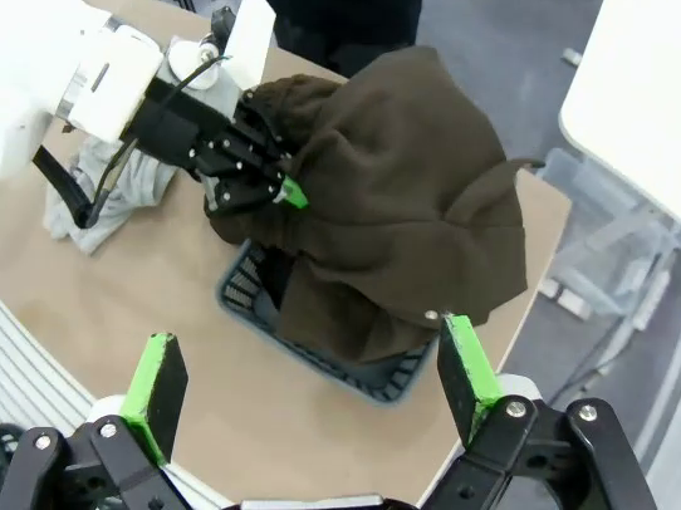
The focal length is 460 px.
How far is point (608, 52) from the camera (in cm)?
71.1
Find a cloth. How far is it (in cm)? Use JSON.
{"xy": [143, 182], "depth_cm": 61.0}
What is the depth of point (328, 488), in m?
0.500
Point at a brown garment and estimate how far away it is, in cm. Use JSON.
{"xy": [408, 230], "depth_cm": 36.2}
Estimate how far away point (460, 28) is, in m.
1.804
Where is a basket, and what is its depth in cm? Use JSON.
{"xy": [240, 290], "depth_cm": 50.6}
